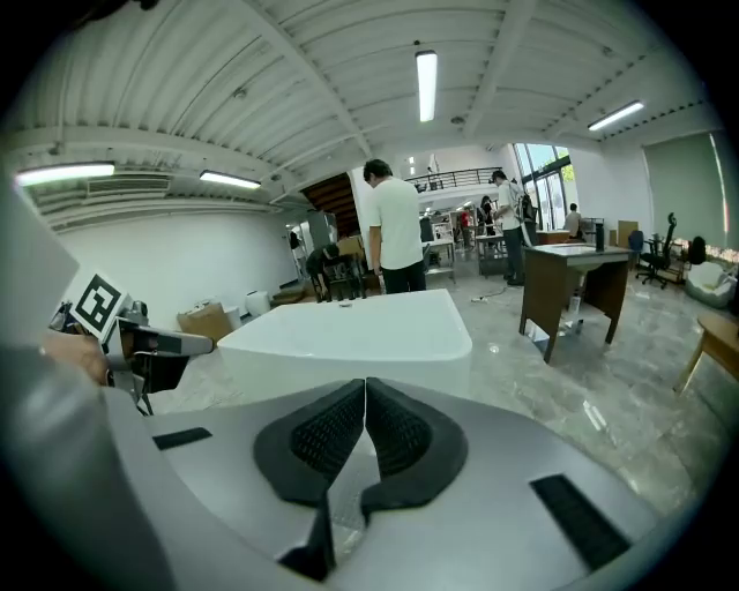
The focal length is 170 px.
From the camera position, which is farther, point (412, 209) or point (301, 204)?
point (301, 204)

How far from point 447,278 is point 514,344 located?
98.37 inches

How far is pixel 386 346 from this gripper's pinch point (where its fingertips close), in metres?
0.569

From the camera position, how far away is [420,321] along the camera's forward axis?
30.76 inches

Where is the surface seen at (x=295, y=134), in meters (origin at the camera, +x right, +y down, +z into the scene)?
(-1.087, -2.393, 2.014)

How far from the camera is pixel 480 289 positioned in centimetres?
250.9

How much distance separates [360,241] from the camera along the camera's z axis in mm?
3683

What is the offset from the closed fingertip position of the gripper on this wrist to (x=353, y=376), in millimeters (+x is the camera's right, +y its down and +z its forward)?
(-39, 270, 507)

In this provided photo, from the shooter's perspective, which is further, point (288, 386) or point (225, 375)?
point (225, 375)

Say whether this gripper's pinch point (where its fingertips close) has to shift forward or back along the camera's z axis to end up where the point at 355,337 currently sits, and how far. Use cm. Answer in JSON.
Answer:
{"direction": "forward", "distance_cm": 66.2}

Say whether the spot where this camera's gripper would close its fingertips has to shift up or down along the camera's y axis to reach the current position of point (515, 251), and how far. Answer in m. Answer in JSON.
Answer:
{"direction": "up", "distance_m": 0.681}

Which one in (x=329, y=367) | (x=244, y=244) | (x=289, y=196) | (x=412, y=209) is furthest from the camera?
(x=289, y=196)

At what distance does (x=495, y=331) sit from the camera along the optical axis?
1.397m

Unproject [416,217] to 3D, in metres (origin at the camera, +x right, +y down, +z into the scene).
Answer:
(0.385, -0.565, 1.254)

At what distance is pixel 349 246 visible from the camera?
11.945 ft

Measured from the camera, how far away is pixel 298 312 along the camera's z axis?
1.295m

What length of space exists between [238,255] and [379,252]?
12.048ft

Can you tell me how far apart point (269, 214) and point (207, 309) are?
327.1cm

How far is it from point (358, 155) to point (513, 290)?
369.7cm

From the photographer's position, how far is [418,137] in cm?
269.6

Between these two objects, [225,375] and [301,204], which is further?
[301,204]

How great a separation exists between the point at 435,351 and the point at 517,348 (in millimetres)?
1170

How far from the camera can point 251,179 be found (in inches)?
98.18

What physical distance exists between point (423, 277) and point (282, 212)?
5.051 meters

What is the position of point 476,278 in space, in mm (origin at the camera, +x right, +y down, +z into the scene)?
(2164, -240, 3091)

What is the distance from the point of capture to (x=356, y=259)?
3616 millimetres

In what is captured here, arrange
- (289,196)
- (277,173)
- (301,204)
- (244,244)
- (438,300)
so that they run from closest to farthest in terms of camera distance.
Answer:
(438,300) < (277,173) < (244,244) < (289,196) < (301,204)
